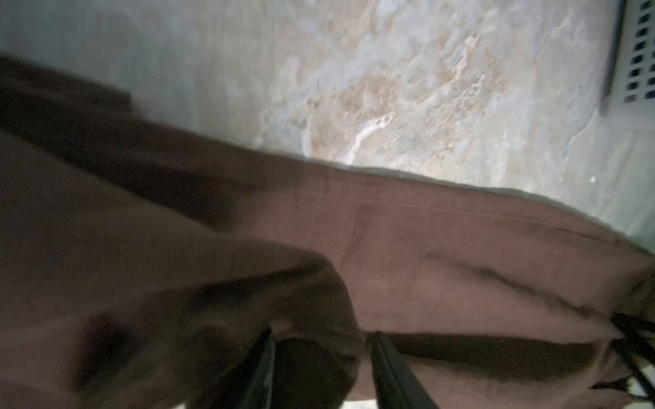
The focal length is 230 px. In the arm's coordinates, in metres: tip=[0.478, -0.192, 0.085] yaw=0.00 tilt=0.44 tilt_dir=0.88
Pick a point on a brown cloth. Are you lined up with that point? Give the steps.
Brown cloth: at (492, 282)
Going straight down, the gripper lands at: (293, 279)
Error right in the picture ≈ 0.173 m
Error up in the picture ≈ -0.022 m
Picture right, in the arm's axes = (cos(yaw), sin(yaw)) = (cos(0.00), sin(0.00)) = (1.000, 0.000)
Picture up, in the arm's axes = (-sin(yaw), cos(yaw)) = (0.000, 1.000)
Move = error right × picture right + error up × picture up = 0.173 × (1.000, 0.000) + (-0.022) × (0.000, 1.000) = (0.173, -0.022) m
New position = tip + move = (0.478, -0.192) + (0.173, -0.022) = (0.651, -0.214) m
Distance to move = √(0.173² + (-0.022)²) = 0.174 m
Lined up (within 0.02 m)? 0.174 ≥ 0.02, so no
